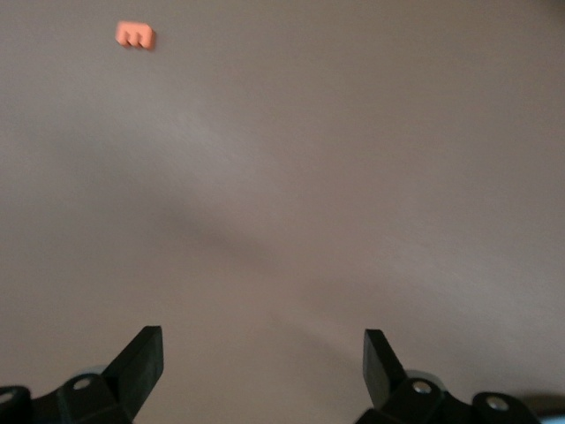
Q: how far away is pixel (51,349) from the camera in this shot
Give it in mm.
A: 321 mm.
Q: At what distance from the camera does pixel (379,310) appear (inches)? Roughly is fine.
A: 12 in.
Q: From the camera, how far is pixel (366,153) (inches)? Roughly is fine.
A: 12 in.
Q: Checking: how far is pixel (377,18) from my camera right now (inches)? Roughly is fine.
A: 12 in.
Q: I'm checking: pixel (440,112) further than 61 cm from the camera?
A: No.
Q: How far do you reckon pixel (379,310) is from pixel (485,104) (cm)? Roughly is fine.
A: 21 cm.
